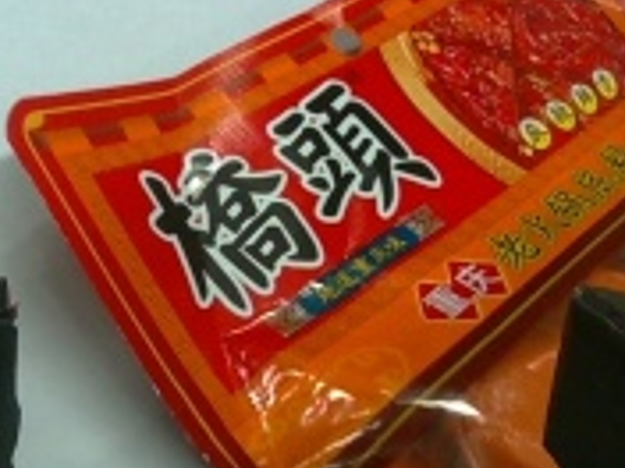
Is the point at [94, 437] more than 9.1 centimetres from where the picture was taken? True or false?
True.

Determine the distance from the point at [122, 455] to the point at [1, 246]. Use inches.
About 1.9 inches.

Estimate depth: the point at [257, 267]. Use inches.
About 5.6 inches.

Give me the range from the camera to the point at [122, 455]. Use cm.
About 12.5 centimetres.

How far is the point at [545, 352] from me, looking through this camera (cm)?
About 14.5 centimetres.

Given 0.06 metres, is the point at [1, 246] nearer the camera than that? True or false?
False.

